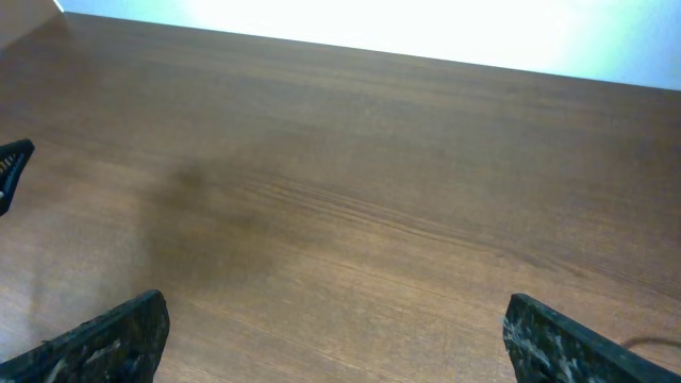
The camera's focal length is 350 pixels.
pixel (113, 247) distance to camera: 47.8 cm
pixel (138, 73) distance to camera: 73.2 cm
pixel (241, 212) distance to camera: 50.1 cm
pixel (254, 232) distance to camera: 48.0 cm
